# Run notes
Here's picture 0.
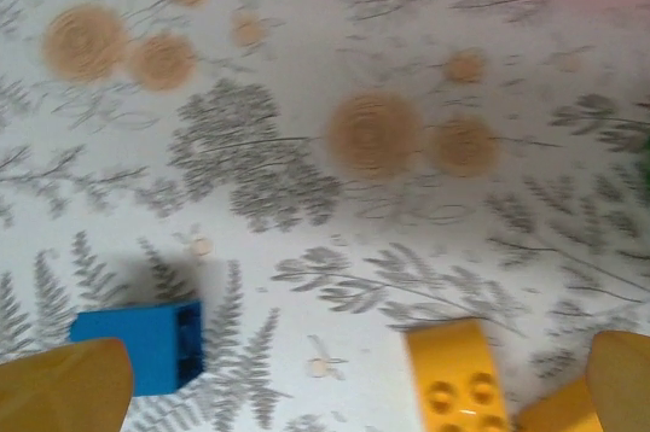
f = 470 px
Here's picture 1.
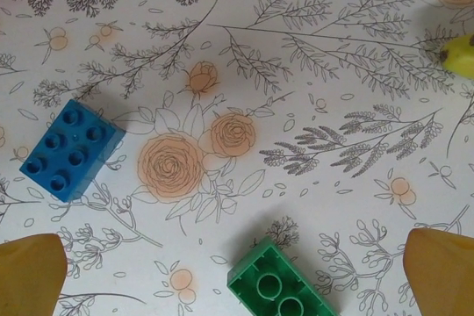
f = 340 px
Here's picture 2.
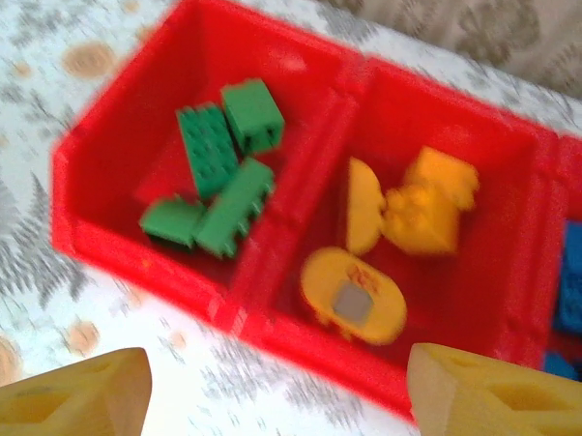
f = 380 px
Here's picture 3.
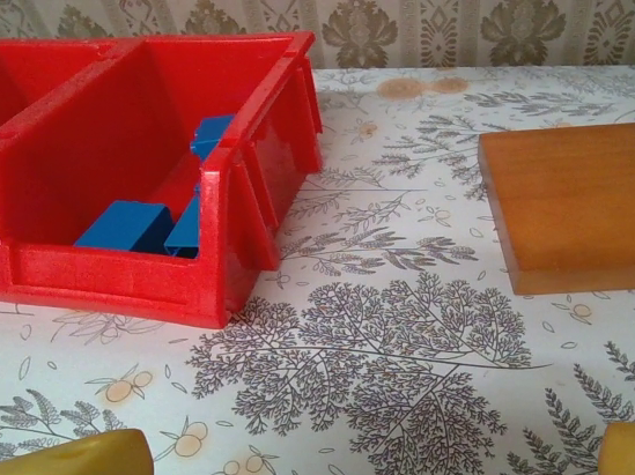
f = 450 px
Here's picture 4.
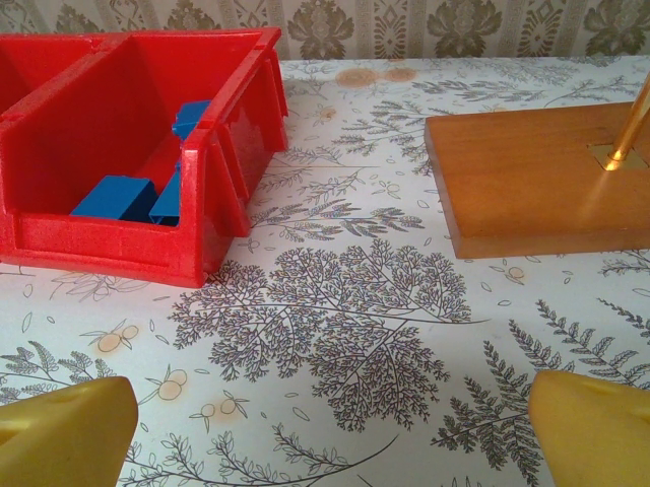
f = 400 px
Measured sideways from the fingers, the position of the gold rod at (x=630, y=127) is 0.171 metres to the right.
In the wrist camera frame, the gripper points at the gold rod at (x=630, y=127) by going up.
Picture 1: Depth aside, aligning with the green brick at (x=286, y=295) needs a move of 0.027 metres to the right and 0.084 metres down.
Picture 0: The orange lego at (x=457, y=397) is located 0.106 metres from the end effector's fingertips.
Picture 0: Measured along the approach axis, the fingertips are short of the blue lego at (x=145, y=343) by 0.063 metres.
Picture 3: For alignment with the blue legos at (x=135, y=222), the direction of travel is left.
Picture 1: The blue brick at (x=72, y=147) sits 0.129 metres from the gripper's fingertips.
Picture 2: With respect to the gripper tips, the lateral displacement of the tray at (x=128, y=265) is 0.084 metres to the left.
